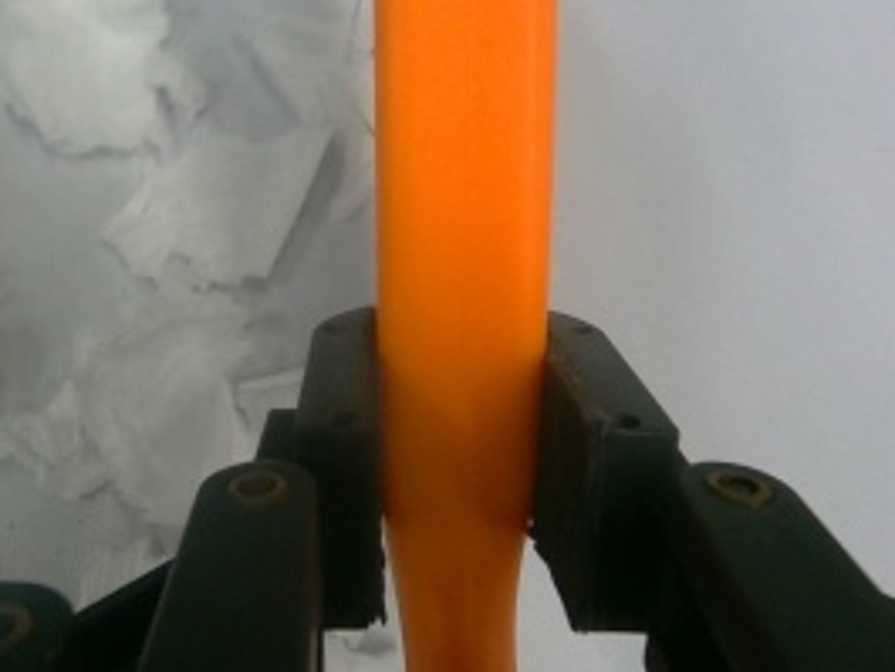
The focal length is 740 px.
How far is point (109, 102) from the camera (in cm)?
19.3
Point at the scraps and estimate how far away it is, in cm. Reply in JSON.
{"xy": [79, 62], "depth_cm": 19.3}
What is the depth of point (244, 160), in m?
0.197
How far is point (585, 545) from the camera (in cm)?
7.7
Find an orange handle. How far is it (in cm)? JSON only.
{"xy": [467, 143], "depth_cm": 8.3}
